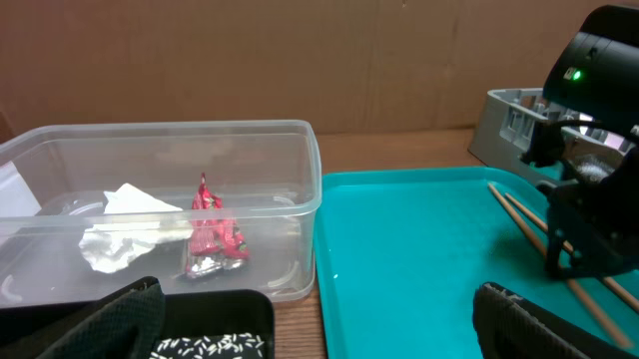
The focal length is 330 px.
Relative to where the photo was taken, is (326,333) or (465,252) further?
(465,252)

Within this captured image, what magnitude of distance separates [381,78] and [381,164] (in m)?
0.167

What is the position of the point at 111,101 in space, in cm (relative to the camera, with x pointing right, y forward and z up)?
(-36.1, 55.6, 13.7)

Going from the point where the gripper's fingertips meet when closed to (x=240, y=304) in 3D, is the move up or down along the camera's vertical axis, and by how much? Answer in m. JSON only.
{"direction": "down", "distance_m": 0.061}

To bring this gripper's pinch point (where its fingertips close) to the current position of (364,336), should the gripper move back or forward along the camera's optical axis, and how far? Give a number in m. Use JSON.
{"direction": "forward", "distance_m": 0.165}

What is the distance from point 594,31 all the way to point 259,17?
43.8cm

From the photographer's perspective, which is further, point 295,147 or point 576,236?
point 295,147

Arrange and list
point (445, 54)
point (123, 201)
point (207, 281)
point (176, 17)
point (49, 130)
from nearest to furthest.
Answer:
point (207, 281) → point (123, 201) → point (49, 130) → point (176, 17) → point (445, 54)

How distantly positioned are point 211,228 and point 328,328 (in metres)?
0.121

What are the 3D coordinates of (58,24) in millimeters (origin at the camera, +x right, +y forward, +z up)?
(-399, 490, 238)

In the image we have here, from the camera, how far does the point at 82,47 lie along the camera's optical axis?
50.9cm

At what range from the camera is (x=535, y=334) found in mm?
69

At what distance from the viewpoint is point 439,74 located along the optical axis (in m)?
0.590

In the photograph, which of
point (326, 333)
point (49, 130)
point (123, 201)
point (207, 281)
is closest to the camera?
point (326, 333)

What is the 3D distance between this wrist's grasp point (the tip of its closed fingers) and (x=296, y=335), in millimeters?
192

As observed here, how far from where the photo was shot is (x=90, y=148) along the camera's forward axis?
0.374 m

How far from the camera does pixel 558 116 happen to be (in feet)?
1.832

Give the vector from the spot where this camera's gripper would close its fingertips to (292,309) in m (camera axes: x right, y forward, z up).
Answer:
(-0.024, 0.187, -0.079)

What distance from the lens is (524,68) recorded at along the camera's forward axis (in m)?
0.604

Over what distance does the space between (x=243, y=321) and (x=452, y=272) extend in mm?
203

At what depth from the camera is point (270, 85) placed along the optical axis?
1.859ft

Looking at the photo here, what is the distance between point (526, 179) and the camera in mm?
443

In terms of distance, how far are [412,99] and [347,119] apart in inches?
5.01

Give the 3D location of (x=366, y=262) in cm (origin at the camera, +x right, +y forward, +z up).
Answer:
(4.7, 33.0, -8.4)

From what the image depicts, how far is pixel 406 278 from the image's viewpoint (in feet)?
1.023

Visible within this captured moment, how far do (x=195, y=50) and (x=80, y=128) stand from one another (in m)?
0.232

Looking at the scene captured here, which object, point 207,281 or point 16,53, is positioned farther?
point 16,53
